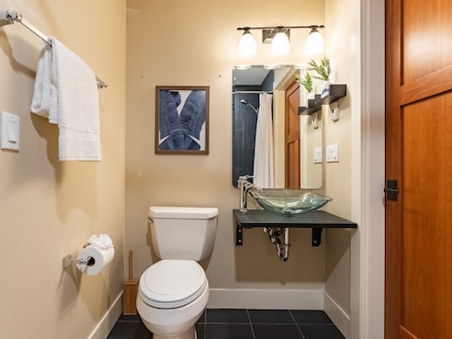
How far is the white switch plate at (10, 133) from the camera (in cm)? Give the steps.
Endpoints: (9, 112), (9, 150)
True size ≈ 12.0 cm
Size in the image = 150 − 112 = 38 px
Focal length ≈ 260 px
Depth = focal length × true size ÷ size in the image = 260 × 12.0 ÷ 38 = 82.1 cm
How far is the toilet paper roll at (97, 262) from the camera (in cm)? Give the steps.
Endpoints: (76, 257), (113, 257)
True size ≈ 16.7 cm
Size in the image = 113 − 76 = 37 px
Depth = focal length × true size ÷ size in the image = 260 × 16.7 ÷ 37 = 117.4 cm
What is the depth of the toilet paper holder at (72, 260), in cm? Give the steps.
Endpoints: (62, 262), (94, 259)
True size ≈ 14.8 cm
Size in the image = √((94 − 62)² + (262 − 259)²) = 32 px
Depth = focal length × true size ÷ size in the image = 260 × 14.8 ÷ 32 = 120.2 cm
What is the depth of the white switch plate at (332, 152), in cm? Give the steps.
Endpoints: (332, 144), (332, 162)
True size ≈ 12.2 cm
Size in the image = 162 − 144 = 18 px
Depth = focal length × true size ÷ size in the image = 260 × 12.2 ÷ 18 = 176.2 cm
